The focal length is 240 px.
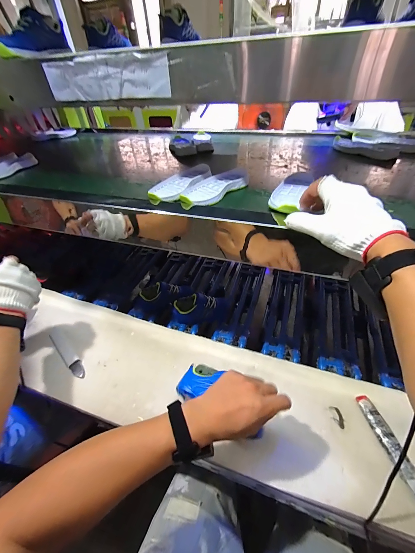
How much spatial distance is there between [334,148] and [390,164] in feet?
0.526

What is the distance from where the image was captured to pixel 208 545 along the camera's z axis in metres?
0.454

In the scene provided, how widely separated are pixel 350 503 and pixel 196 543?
0.292 metres

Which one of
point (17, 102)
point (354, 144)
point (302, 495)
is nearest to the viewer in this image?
point (302, 495)

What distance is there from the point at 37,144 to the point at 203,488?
130.6cm

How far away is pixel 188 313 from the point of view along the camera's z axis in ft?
2.274

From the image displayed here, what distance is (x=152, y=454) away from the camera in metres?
0.305

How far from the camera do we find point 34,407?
0.645m

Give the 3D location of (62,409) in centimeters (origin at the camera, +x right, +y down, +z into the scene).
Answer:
(-39.8, 36.4, 66.4)

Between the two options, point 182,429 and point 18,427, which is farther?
point 18,427

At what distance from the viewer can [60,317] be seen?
0.651 m

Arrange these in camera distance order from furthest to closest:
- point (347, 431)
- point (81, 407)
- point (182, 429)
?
point (81, 407), point (347, 431), point (182, 429)

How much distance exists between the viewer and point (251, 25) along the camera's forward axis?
30.70 inches

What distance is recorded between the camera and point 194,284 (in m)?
0.854

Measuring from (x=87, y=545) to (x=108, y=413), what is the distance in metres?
0.671

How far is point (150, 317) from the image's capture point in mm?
732

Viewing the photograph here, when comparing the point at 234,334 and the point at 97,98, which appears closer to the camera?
the point at 97,98

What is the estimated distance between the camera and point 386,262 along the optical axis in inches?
10.81

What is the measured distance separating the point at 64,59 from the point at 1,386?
1.864ft

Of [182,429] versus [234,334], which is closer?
[182,429]

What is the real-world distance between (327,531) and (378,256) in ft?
2.038

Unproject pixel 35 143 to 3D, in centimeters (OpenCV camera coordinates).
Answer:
(-69.8, -54.1, 98.4)

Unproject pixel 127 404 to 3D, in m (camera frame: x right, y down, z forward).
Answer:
(-0.161, 0.260, 0.490)
